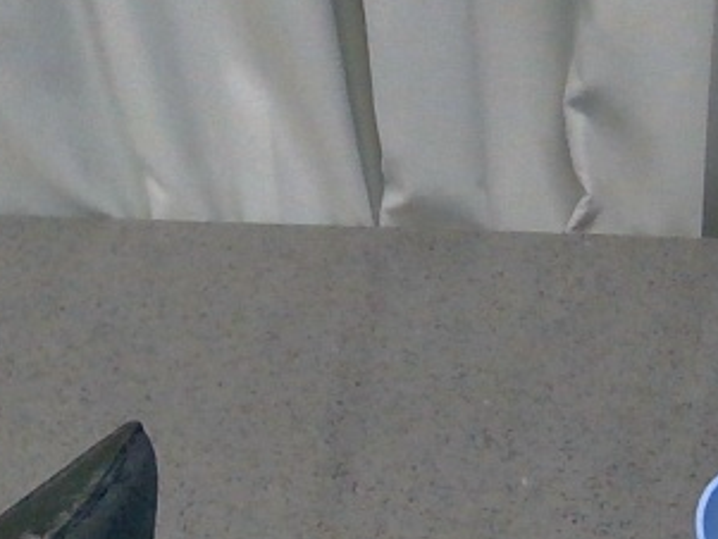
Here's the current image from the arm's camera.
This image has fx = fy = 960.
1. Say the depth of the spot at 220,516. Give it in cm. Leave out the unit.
46.1
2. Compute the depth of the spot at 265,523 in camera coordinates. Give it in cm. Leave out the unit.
45.5
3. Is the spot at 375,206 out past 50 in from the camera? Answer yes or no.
no
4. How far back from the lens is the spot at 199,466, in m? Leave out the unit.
0.489
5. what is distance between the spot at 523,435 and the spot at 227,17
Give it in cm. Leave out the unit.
30.8
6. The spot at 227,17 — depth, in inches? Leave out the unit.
23.4
